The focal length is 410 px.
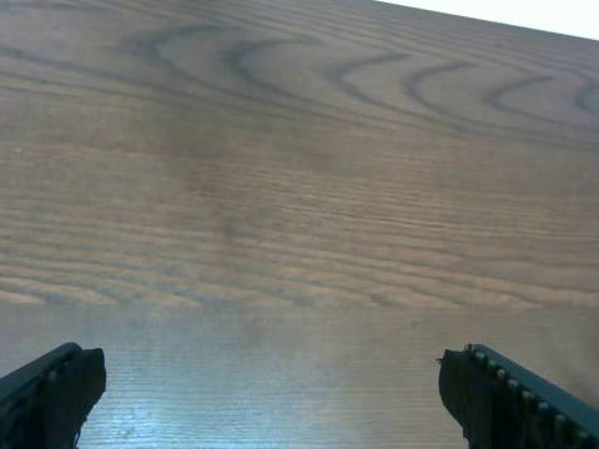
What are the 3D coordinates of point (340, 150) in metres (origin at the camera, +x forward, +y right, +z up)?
(0.433, 0.042, 0.079)

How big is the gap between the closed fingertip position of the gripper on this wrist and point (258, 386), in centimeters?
30.1

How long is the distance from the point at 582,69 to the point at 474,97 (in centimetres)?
17.7

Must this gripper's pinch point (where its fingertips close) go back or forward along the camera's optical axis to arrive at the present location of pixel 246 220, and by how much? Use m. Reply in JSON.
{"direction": "forward", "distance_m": 0.299}

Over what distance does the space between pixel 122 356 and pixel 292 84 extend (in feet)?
1.03

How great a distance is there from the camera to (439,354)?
42.5cm

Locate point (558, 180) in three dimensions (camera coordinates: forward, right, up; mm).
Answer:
(505, 312, 54)

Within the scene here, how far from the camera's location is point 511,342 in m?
0.45

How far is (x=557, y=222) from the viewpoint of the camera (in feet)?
1.62

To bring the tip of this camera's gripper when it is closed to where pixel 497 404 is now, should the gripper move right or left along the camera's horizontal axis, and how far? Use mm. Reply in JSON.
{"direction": "right", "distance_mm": 46}

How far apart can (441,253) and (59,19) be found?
1.489 ft

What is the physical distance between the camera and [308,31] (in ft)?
1.47

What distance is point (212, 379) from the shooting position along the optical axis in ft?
1.19

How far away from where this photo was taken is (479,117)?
490mm

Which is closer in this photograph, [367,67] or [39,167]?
[39,167]

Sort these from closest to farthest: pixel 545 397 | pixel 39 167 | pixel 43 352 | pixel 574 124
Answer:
pixel 545 397
pixel 43 352
pixel 39 167
pixel 574 124

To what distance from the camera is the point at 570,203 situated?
504 mm

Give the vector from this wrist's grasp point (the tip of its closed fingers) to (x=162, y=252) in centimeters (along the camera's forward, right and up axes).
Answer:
(27.3, -12.0, 0.8)

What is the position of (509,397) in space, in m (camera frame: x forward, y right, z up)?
(0.079, 0.040, -0.033)

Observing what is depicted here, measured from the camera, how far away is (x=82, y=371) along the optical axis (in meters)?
0.09

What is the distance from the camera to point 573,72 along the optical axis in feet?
1.78

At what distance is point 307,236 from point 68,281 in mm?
224

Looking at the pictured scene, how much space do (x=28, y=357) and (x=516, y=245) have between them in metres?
0.50

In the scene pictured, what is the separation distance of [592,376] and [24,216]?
24.05 inches

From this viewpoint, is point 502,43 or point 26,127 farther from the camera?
point 502,43

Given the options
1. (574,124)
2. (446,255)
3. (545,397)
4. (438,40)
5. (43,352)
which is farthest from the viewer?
(574,124)
